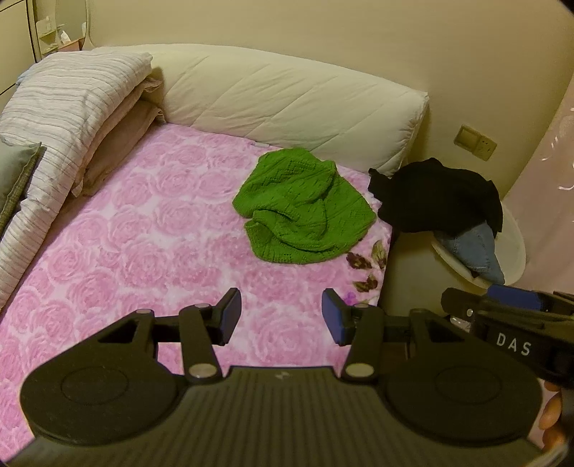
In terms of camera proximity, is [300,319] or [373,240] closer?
[300,319]

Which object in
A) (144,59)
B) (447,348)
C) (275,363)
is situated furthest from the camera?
(144,59)

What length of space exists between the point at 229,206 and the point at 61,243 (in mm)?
504

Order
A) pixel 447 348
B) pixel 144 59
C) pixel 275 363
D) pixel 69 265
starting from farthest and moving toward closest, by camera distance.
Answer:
pixel 144 59, pixel 69 265, pixel 275 363, pixel 447 348

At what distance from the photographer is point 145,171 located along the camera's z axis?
74.6 centimetres

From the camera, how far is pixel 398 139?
0.746 metres

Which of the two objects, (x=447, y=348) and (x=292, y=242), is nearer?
(x=447, y=348)

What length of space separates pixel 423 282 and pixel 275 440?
2.763ft

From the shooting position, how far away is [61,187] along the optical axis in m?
0.559

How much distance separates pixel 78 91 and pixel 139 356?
0.884 metres

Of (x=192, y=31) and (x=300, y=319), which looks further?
(x=192, y=31)

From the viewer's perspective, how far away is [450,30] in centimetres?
52.7

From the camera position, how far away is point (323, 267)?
58.9cm

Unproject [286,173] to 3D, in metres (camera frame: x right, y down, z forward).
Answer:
(0.014, -0.144, 0.679)

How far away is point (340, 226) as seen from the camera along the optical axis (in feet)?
2.102

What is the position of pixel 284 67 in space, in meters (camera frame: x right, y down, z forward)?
(0.011, -0.495, 0.714)

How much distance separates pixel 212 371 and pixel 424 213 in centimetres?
68.8

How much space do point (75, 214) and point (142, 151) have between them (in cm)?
31.7

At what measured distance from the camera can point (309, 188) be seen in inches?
26.14

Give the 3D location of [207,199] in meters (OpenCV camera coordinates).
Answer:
(-0.194, -0.080, 0.696)

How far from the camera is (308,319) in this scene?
51.4 centimetres

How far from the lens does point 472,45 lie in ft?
1.726

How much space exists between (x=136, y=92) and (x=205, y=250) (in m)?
0.631
